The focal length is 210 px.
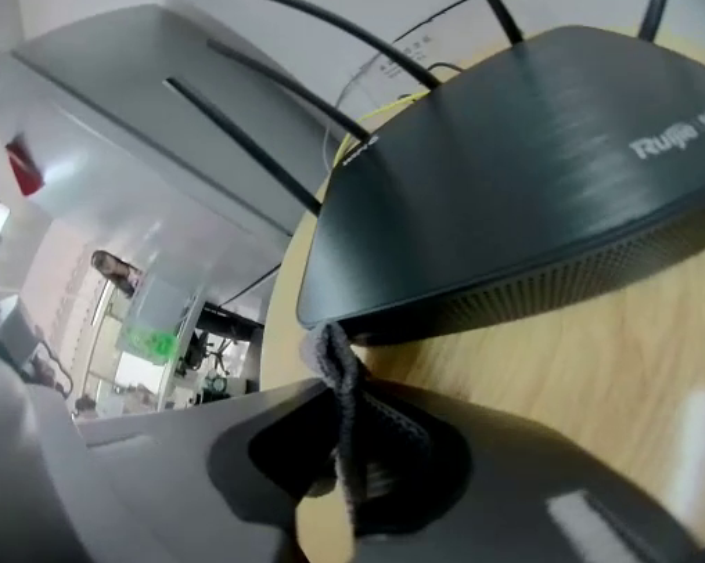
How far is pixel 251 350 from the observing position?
804 mm

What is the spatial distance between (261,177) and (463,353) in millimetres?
431

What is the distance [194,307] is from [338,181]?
832 mm

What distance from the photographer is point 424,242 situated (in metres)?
0.07

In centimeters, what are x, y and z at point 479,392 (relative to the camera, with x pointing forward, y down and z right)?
(7.5, 4.7, 5.4)

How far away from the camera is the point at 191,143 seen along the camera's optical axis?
0.27 metres

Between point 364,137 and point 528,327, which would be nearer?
point 528,327

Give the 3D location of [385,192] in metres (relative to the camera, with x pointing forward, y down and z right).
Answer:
(0.105, -0.047, 0.018)

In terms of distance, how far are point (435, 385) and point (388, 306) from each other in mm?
52

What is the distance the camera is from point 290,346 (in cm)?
19.0

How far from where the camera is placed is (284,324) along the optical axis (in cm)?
21.4

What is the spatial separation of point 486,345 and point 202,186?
394 millimetres

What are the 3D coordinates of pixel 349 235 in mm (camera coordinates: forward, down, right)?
(111, -25, -1)

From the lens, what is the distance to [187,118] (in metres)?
0.26

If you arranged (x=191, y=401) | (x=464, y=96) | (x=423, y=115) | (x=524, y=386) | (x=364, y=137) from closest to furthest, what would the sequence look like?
(x=524, y=386)
(x=464, y=96)
(x=423, y=115)
(x=364, y=137)
(x=191, y=401)

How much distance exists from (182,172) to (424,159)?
0.35 m

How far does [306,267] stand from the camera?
12.9 cm

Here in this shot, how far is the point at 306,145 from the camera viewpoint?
1.672 feet

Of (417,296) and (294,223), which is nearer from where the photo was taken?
(417,296)

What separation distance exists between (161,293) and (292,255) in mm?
844

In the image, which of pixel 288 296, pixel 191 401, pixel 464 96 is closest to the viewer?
pixel 464 96

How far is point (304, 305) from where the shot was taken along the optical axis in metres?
0.11

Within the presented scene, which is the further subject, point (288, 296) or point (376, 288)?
point (288, 296)
